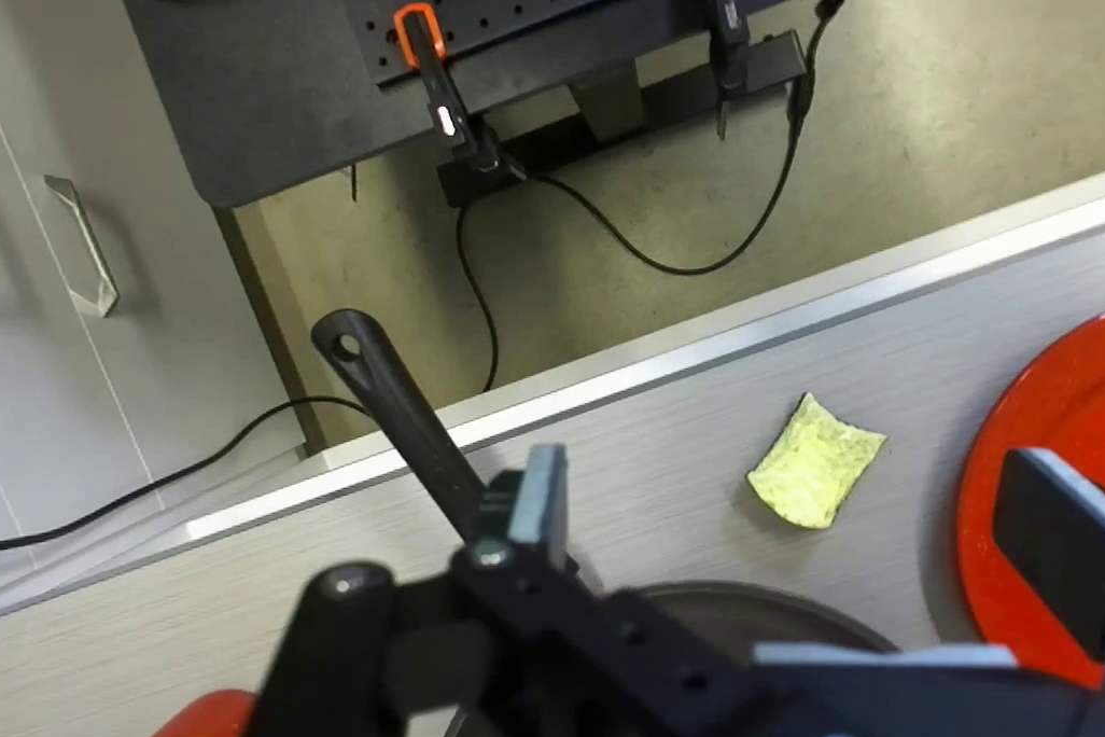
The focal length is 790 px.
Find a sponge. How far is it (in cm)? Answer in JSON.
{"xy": [816, 463], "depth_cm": 44.1}
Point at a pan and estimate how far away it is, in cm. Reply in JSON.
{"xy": [752, 614], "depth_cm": 46.3}
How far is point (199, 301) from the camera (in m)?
1.184
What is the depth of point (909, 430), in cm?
44.7
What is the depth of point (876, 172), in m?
1.381
